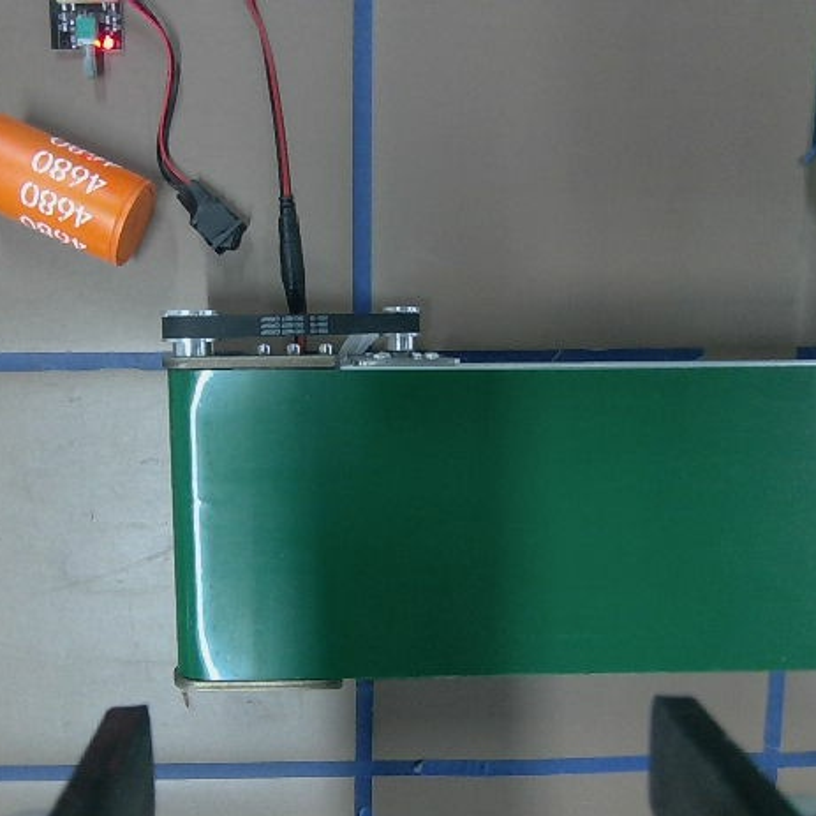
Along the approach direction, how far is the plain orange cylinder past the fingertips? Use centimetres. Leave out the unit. 24.1
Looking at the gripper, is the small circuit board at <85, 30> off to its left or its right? left
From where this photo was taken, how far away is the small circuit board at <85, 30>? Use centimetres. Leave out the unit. 40.8
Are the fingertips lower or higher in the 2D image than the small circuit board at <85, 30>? lower
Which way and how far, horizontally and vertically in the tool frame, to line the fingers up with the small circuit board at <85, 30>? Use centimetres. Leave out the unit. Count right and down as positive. (-13.7, -22.6)
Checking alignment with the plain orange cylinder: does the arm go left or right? left
